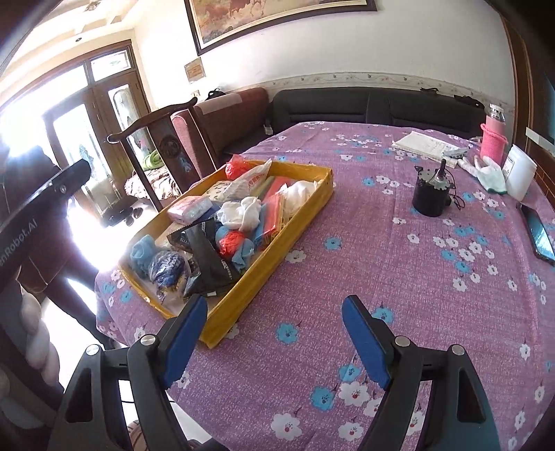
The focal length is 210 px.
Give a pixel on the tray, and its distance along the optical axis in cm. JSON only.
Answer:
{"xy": [305, 215], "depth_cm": 27.6}

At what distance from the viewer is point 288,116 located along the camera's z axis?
5.032ft

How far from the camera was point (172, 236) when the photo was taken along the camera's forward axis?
27.6cm

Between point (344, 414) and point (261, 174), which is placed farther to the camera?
point (261, 174)

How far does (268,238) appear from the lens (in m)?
0.258

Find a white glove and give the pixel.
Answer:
(490, 175)

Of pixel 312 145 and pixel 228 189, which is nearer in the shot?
pixel 228 189

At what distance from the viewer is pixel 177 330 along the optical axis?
7.7cm

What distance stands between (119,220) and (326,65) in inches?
114.32

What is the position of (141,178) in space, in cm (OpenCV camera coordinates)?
(-54.1, -24.9, 72.2)

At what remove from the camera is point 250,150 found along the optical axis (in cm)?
58.4

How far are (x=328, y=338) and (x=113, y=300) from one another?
0.996 ft

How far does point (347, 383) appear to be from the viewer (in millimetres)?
140

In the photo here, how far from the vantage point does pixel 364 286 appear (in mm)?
208

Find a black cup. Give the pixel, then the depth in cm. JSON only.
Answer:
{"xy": [430, 194], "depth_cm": 24.3}

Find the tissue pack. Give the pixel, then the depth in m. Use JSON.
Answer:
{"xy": [190, 207], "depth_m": 0.304}

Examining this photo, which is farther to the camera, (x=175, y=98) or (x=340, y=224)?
(x=175, y=98)

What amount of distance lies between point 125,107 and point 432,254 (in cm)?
360.6

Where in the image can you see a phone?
(539, 234)

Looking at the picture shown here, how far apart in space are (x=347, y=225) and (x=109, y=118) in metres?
3.347

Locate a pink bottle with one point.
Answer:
(492,140)

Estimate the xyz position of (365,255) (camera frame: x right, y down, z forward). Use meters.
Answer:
(0.109, 0.019, 0.238)

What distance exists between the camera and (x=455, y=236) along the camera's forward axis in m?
0.221
